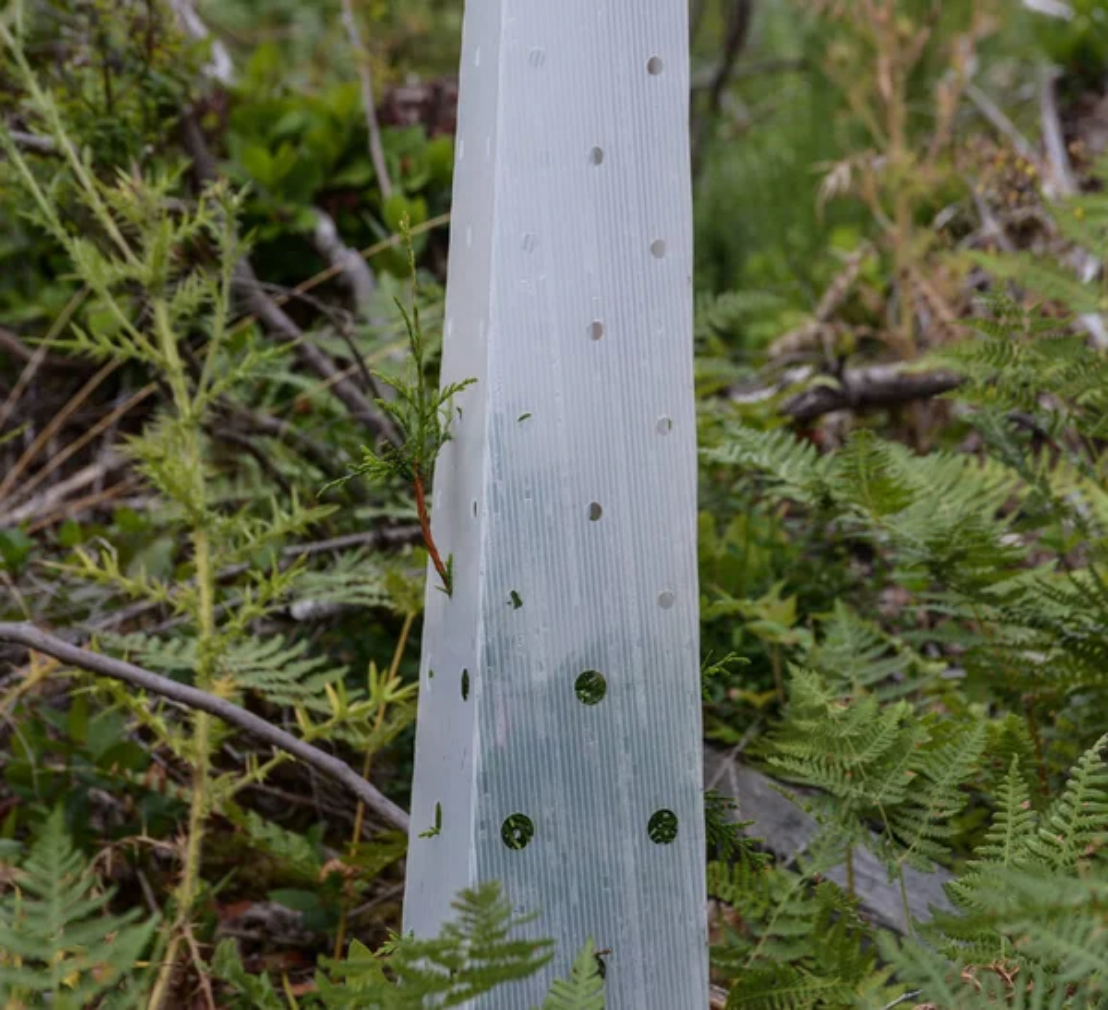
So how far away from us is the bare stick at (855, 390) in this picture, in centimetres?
131.2
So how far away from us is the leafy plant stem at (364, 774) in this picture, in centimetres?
95.6
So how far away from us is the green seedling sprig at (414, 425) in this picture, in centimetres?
79.3
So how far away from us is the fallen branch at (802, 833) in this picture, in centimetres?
100.1
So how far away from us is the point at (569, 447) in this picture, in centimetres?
75.5
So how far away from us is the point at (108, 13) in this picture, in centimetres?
121.3
